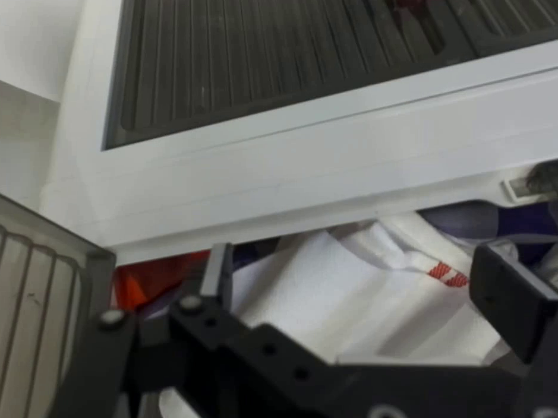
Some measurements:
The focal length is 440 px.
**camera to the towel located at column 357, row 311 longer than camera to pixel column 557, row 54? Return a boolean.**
True

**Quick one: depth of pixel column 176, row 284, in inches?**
10.9 inches, roughly.

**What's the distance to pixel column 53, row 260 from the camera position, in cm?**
18.4 centimeters from the camera.

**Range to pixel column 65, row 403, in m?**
Pixel column 65, row 403 sits about 0.081 meters away.

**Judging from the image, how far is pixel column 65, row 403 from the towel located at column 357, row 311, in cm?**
Roughly 18.6 centimeters.

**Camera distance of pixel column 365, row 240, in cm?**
Looks like 23.8 centimeters.

